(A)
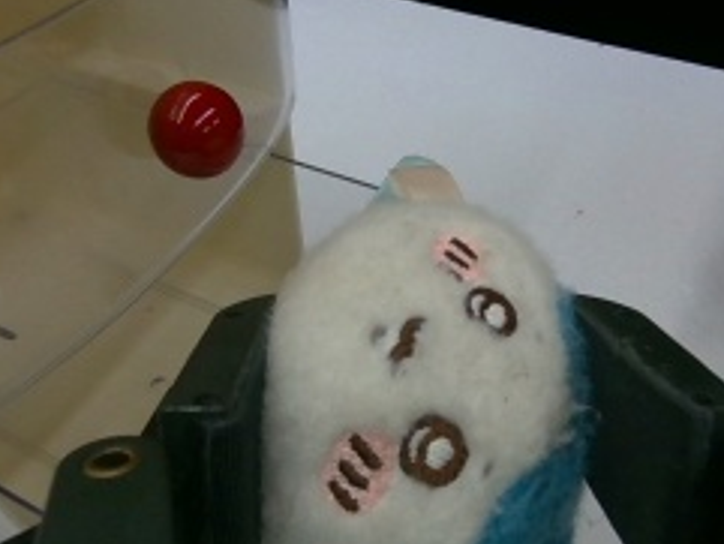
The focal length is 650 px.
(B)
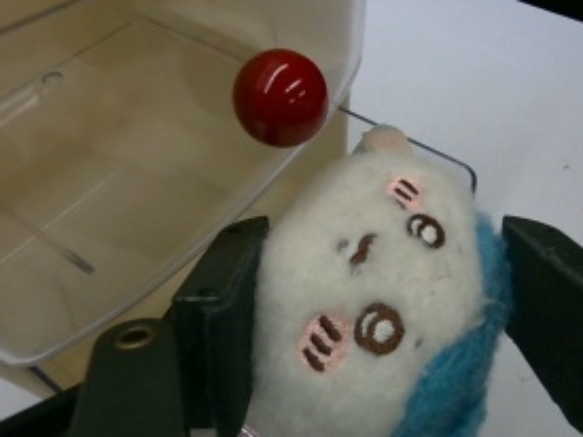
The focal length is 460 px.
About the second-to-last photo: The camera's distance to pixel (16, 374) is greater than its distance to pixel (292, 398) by 3.7 centimetres.
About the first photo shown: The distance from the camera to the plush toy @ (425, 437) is 7.7 centimetres.
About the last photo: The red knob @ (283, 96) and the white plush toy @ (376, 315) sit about 4.1 centimetres from each other.
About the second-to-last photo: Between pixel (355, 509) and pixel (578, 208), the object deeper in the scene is pixel (578, 208).
